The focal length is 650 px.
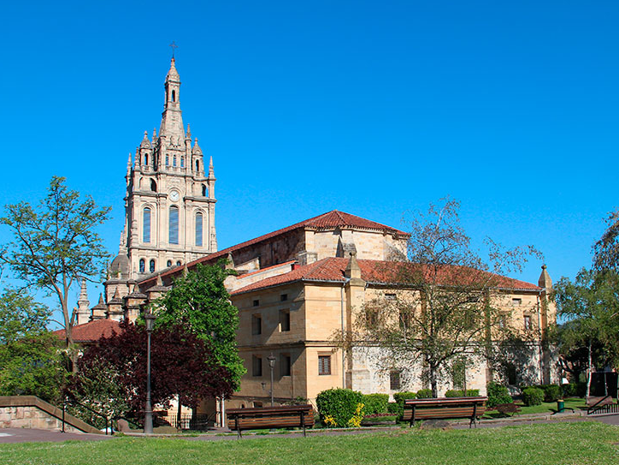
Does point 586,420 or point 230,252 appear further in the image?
point 230,252

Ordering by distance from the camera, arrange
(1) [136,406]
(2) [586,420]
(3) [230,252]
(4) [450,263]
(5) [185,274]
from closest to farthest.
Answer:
(2) [586,420], (1) [136,406], (4) [450,263], (5) [185,274], (3) [230,252]

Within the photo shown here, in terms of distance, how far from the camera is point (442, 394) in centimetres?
3875

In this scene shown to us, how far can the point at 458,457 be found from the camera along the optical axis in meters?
11.2

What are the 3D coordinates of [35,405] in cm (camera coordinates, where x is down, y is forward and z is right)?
(561, 2090, -888)

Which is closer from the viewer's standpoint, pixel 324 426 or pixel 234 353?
pixel 324 426

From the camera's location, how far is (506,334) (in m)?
38.7

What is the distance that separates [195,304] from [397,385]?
1330cm

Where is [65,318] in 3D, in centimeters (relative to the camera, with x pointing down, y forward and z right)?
(522, 3906, -1469)

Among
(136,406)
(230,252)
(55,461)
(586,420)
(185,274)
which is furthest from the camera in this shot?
(230,252)

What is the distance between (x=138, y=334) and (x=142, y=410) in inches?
144

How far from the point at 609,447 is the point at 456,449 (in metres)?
2.81

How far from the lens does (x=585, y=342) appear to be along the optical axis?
47844 mm

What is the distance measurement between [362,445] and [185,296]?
27.8 meters

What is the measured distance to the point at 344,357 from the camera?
37093 mm

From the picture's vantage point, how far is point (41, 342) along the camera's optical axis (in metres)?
34.3

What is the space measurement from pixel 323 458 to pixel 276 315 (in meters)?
28.2

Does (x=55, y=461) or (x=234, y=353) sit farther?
(x=234, y=353)

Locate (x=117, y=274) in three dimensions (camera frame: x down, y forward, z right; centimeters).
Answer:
(518, 7945, -2345)

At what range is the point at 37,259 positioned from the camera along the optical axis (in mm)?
40309

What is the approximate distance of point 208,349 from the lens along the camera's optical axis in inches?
1311

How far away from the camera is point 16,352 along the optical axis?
33.4 meters

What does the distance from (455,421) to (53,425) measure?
13.1 metres
